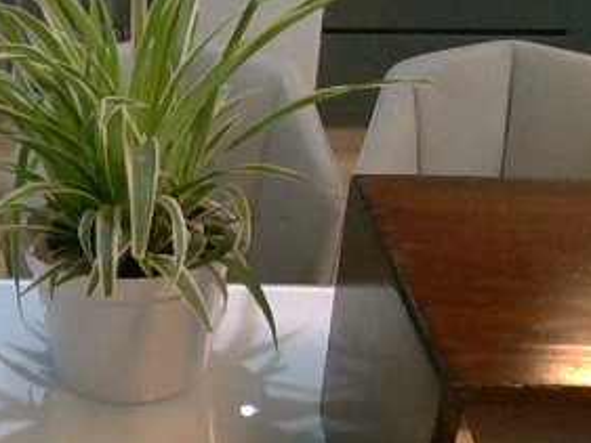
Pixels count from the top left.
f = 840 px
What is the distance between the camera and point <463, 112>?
1158 mm
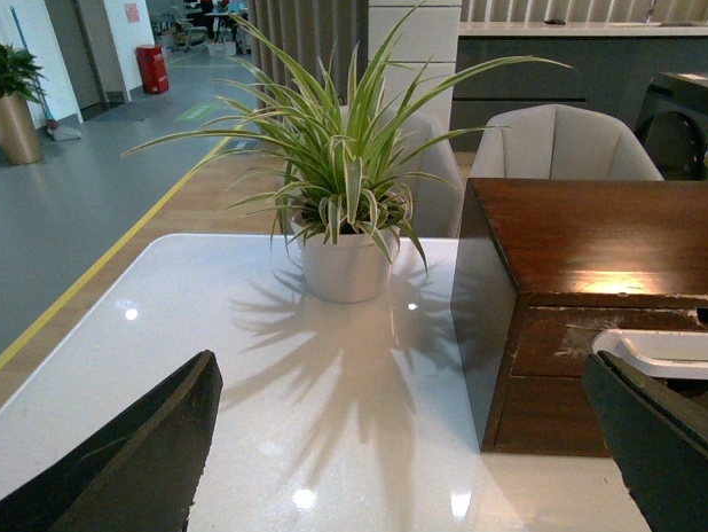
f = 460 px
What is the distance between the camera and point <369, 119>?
627 mm
